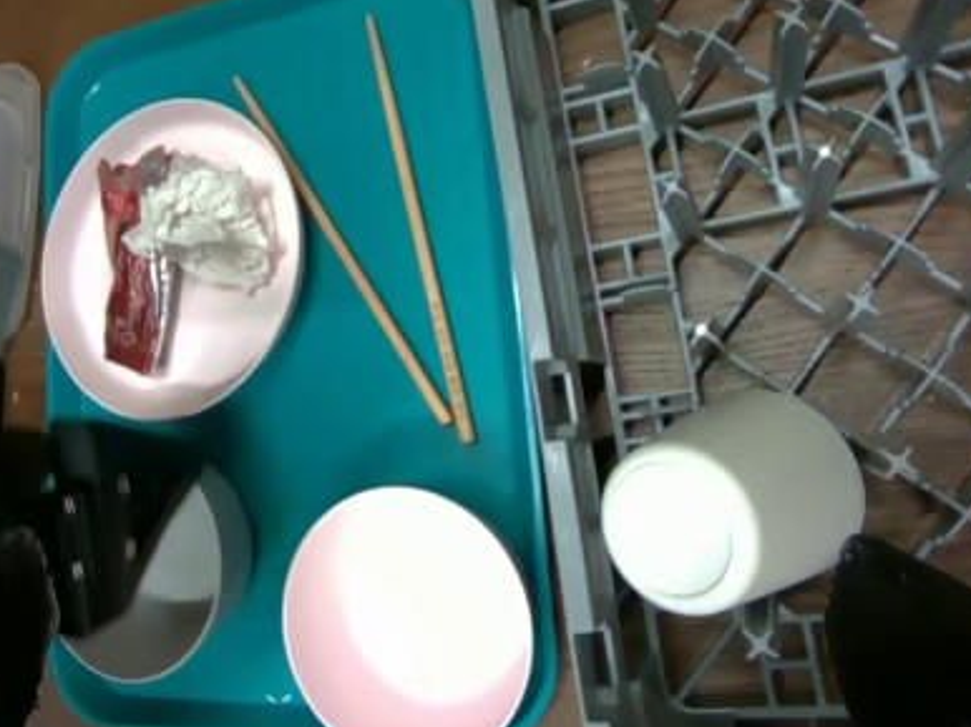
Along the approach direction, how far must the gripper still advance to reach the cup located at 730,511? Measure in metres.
0.130 m.
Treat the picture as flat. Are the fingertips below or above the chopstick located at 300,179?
Below.
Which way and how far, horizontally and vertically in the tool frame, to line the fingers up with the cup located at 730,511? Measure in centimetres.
Right 9.1 cm, down 10.1 cm.
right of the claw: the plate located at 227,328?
No.
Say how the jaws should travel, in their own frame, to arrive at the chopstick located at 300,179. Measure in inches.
Left 3.1 in, down 2.7 in, forward 14.5 in.
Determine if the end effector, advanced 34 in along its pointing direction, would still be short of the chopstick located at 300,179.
No.
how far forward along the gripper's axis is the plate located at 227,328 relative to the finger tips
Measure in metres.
0.338 m.
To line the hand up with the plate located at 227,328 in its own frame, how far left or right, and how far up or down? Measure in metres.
Left 0.121 m, down 0.148 m.
